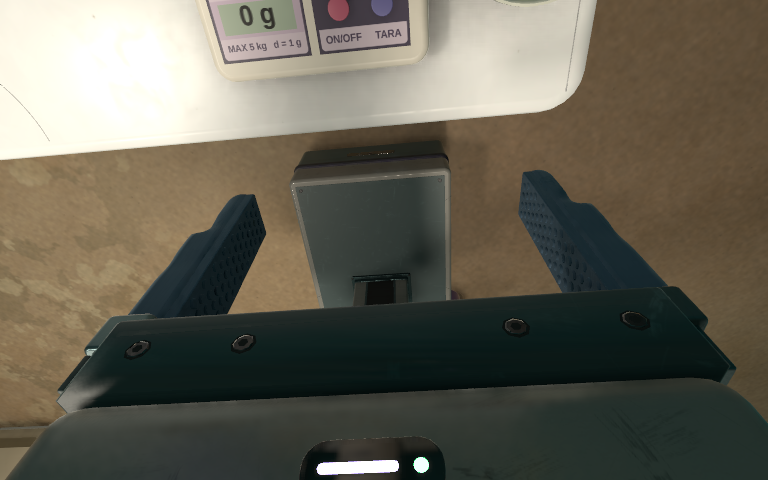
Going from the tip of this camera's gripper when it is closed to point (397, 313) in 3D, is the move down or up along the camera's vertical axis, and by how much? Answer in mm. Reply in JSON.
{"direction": "down", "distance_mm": 30}

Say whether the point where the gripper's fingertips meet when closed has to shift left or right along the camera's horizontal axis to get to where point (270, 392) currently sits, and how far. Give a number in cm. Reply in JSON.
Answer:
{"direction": "left", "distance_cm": 2.0}

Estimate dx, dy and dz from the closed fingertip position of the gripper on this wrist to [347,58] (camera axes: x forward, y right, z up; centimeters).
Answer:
(12.2, -2.8, 11.8)

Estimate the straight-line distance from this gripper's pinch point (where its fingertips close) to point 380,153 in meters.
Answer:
0.99

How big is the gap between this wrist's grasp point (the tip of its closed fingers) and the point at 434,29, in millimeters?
201

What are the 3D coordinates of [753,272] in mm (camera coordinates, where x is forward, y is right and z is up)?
(1478, 1405, -124)

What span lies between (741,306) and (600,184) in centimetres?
90.5

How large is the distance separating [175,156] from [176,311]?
4.396 ft

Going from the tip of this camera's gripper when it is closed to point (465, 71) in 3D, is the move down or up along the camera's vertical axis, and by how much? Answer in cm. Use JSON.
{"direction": "up", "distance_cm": 12.0}

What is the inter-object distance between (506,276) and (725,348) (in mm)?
1099

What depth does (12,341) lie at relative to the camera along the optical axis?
1754mm

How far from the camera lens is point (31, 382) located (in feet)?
6.29

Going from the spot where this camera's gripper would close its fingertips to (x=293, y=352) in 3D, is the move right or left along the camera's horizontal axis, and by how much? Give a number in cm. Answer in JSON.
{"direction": "left", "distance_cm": 1.8}

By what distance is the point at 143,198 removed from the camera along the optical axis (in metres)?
1.34

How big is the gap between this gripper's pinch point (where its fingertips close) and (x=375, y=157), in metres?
0.97

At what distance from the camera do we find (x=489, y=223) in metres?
1.38

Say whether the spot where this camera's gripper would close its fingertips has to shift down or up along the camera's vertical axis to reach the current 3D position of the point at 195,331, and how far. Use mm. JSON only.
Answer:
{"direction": "down", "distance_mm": 33}

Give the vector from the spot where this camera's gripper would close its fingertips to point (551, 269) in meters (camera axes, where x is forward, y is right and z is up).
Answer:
(-0.032, 0.055, -0.025)

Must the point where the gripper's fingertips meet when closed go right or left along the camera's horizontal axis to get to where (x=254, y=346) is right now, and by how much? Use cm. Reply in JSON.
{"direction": "left", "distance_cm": 2.6}

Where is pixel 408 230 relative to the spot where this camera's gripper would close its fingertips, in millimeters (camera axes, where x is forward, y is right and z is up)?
(939, 68, 12)
